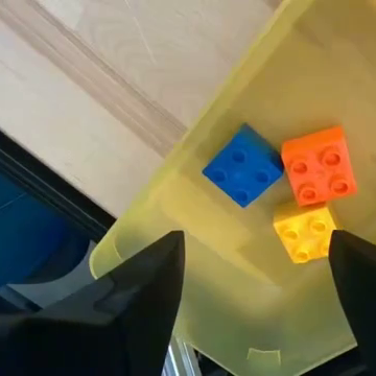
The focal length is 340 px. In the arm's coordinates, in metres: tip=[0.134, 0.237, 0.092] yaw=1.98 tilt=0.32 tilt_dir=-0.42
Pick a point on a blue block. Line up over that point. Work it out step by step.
Blue block: at (242, 168)
Where the gripper would land: (287, 144)
Error right in the picture ≈ -0.022 m
Error up in the picture ≈ -0.012 m
Picture right, in the arm's axes = (cos(yaw), sin(yaw)) = (cos(1.98), sin(1.98)) = (-0.398, 0.917)
Picture up, in the arm's axes = (-sin(yaw), cos(yaw)) = (-0.917, -0.398)
Move = error right × picture right + error up × picture up = -0.022 × (-0.398, 0.917) + (-0.012) × (-0.917, -0.398) = (0.020, -0.015) m
New position = tip + move = (0.134, 0.237) + (0.020, -0.015) = (0.154, 0.222) m
Distance to move = √(0.020² + (-0.015)²) = 0.025 m
Lined up before moving (within 0.02 m)? 0.025 ≥ 0.02, so no
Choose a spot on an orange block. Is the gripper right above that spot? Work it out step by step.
Orange block: at (321, 165)
Where the gripper would land: (287, 144)
Error right in the picture ≈ 0.017 m
Error up in the picture ≈ -0.006 m
Picture right, in the arm's axes = (cos(yaw), sin(yaw)) = (cos(1.98), sin(1.98)) = (-0.398, 0.917)
Picture up, in the arm's axes = (-sin(yaw), cos(yaw)) = (-0.917, -0.398)
Move = error right × picture right + error up × picture up = 0.017 × (-0.398, 0.917) + (-0.006) × (-0.917, -0.398) = (-0.001, 0.018) m
New position = tip + move = (0.134, 0.237) + (-0.001, 0.018) = (0.133, 0.255) m
Distance to move = √((-0.001)² + 0.018²) = 0.018 m
Lined up (within 0.02 m)? 0.018 < 0.02, so yes
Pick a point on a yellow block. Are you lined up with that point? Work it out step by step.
Yellow block: at (304, 232)
Where the gripper would land: (287, 144)
Error right in the picture ≈ 0.014 m
Error up in the picture ≈ -0.048 m
Picture right, in the arm's axes = (cos(yaw), sin(yaw)) = (cos(1.98), sin(1.98)) = (-0.398, 0.917)
Picture up, in the arm's axes = (-sin(yaw), cos(yaw)) = (-0.917, -0.398)
Move = error right × picture right + error up × picture up = 0.014 × (-0.398, 0.917) + (-0.048) × (-0.917, -0.398) = (0.038, 0.032) m
New position = tip + move = (0.134, 0.237) + (0.038, 0.032) = (0.172, 0.269) m
Distance to move = √(0.038² + 0.032²) = 0.050 m
Lined up (within 0.02 m)? 0.050 ≥ 0.02, so no
